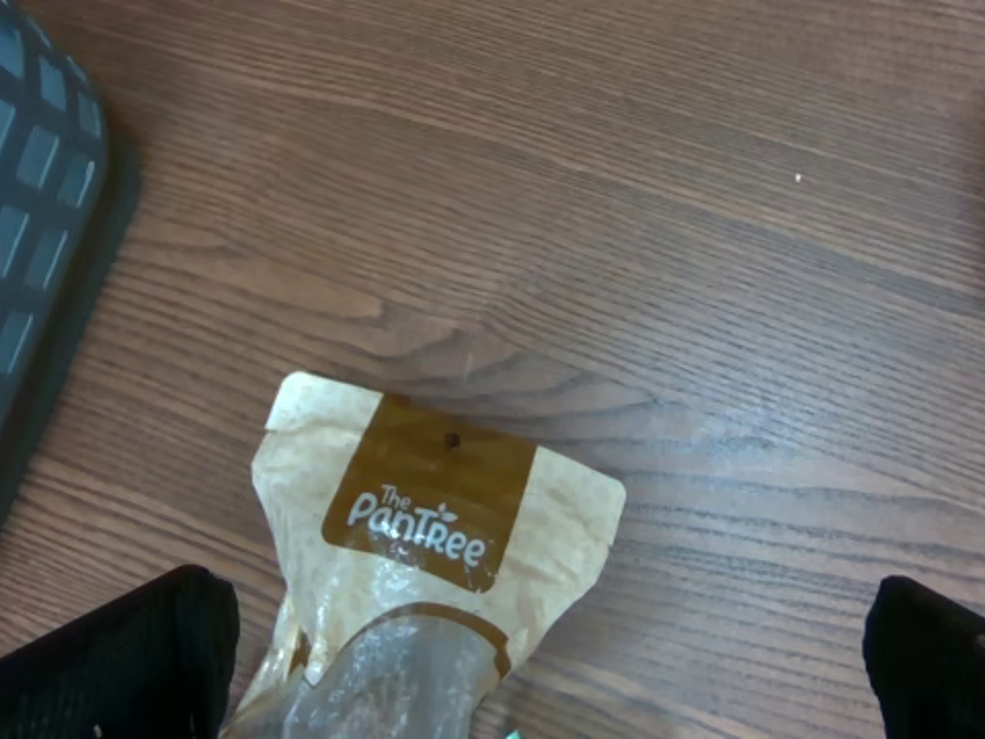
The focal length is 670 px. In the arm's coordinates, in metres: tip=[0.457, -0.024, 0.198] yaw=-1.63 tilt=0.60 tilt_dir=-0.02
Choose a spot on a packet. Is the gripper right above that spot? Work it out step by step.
Packet: pixel (444, 524)
Spot straight below the gripper: (552, 518)
Gap right in the image ≈ -0.041 m
Gap up in the image ≈ -0.001 m
Image right, in the arm's axes = (cos(yaw), sin(yaw)) = (cos(-1.63), sin(-1.63)) = (-0.059, -0.998)
Image up, in the arm's axes = (-sin(yaw), cos(yaw)) = (0.998, -0.059)
Move = gap right · image right + gap up · image up = -0.041 · (-0.059, -0.998) + (-0.001) · (0.998, -0.059) = (0.001, 0.041) m
Target = tip + move = (0.457, -0.024) + (0.001, 0.041) = (0.458, 0.017) m
Length of the move = √(0.001² + 0.041²) = 0.041 m
Lined up (within 0.02 m)? 0.041 ≥ 0.02, so no
